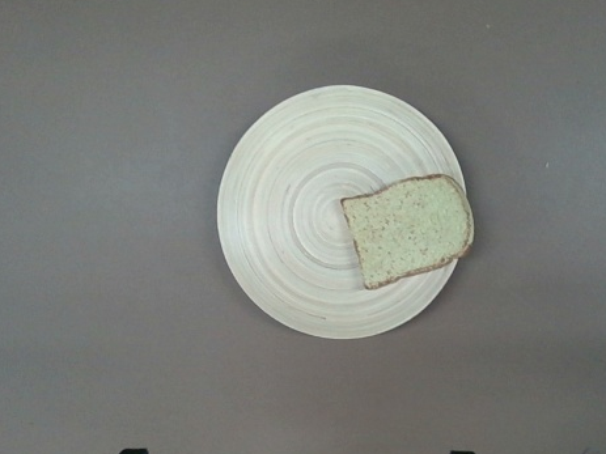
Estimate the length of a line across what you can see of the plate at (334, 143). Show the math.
Real size ~ 30.9 cm
Edge pixels: (324, 337), (352, 86)
Size in pixels = sqrt((352 - 324)**2 + (337 - 86)**2) = 253 px
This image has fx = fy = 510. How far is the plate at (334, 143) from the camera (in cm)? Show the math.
Depth = focal length * real size / size in pixels = 510 * 30.9 / 253 = 62.3 cm
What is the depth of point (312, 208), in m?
0.63
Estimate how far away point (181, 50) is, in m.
0.64
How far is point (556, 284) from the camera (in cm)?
63.5
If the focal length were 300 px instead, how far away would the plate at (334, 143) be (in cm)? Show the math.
Depth = focal length * real size / size in pixels = 300 * 30.9 / 253 = 36.6 cm
